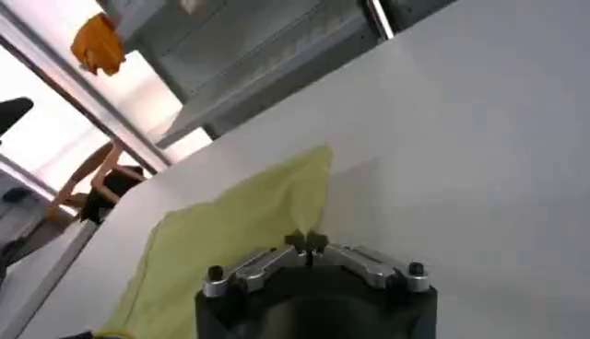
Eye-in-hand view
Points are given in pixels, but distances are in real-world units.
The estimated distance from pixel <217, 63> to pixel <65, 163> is 1.766 m.
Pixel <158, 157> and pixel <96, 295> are 1.852 m apart.
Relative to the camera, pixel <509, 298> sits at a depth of 0.150 m.
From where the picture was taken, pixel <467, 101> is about 0.259 m away.
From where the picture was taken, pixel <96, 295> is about 0.424 m away.
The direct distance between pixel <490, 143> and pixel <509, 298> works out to 0.113 m.
